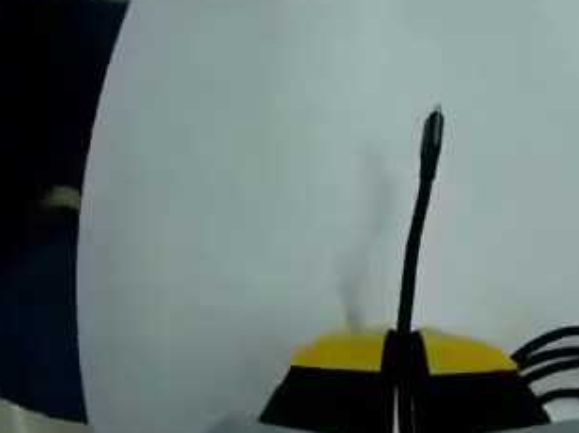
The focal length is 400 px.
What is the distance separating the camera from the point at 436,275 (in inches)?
6.22

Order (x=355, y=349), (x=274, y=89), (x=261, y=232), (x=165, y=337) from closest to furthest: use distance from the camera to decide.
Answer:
(x=355, y=349) → (x=165, y=337) → (x=261, y=232) → (x=274, y=89)

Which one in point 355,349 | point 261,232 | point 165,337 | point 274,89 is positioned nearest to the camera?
point 355,349

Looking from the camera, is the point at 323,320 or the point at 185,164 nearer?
the point at 323,320

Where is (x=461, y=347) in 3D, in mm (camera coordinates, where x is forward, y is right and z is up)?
(96, 43, -37)

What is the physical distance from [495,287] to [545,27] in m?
0.247

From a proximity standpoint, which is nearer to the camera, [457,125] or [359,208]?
[359,208]

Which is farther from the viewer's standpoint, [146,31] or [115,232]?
[146,31]

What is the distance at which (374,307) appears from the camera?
151mm

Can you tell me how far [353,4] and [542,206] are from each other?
17.1 cm

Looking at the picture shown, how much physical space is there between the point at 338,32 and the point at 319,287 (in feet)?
0.490

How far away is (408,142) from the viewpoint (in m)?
0.186

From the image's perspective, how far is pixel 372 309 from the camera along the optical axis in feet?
0.495

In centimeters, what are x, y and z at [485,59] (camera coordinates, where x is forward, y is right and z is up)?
(22.3, 12.5, 10.2)

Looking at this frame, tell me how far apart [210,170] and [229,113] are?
3.2 centimetres

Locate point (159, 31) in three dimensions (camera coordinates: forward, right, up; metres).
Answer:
(0.204, -0.080, 0.100)

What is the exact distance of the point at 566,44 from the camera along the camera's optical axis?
9.79 inches

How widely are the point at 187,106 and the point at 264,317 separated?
0.103 metres

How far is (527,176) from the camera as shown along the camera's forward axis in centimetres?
18.5

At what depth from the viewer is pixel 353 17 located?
8.81 inches

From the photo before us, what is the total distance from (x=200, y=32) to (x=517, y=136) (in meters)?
0.191

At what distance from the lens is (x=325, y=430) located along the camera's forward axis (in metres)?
0.071

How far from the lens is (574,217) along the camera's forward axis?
0.576 feet
